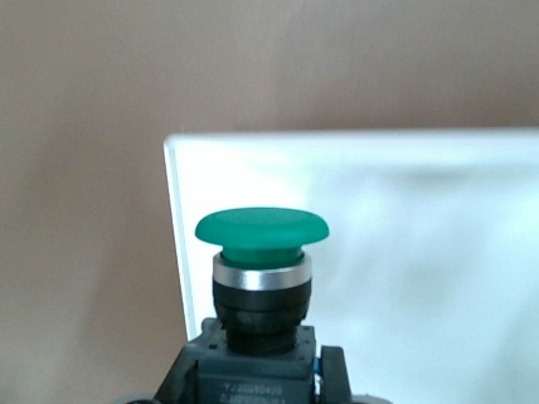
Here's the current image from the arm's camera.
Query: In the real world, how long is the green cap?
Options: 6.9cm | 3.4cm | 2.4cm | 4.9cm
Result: 3.4cm
